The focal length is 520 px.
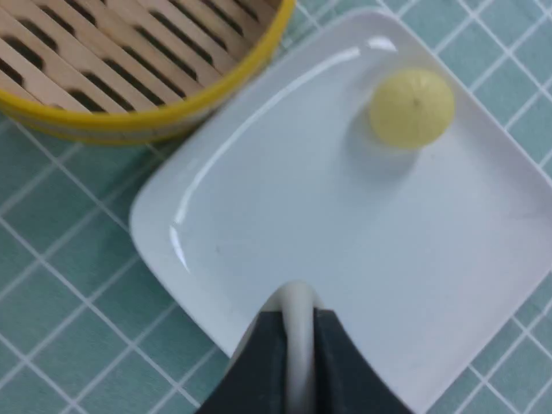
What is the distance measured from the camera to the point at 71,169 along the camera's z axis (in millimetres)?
328

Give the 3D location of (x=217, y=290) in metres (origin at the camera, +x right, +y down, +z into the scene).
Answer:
(-0.038, 0.054, 0.333)

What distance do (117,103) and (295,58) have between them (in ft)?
0.390

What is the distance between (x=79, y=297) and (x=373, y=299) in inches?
7.50

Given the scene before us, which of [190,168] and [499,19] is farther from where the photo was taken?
[499,19]

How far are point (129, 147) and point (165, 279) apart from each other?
88 mm

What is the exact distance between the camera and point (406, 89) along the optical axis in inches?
13.53

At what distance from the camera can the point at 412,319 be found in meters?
0.357

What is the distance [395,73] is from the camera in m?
0.367

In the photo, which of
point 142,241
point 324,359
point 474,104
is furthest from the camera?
point 474,104

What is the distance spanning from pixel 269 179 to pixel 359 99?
0.283 ft

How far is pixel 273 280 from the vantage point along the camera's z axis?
1.121 ft

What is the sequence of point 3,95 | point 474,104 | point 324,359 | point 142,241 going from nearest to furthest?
point 324,359 → point 3,95 → point 142,241 → point 474,104

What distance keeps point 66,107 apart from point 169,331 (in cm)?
15.1

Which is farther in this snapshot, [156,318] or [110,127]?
[156,318]

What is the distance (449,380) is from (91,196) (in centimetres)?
26.8

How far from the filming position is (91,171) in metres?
0.330

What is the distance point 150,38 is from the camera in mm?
331

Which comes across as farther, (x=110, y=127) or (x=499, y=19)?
(x=499, y=19)

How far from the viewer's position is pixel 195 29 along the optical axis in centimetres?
33.0

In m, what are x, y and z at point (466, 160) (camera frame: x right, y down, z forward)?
(0.137, -0.034, 0.375)

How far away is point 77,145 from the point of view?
33.0 centimetres

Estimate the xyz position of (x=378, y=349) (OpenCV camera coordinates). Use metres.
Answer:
(0.069, 0.096, 0.350)
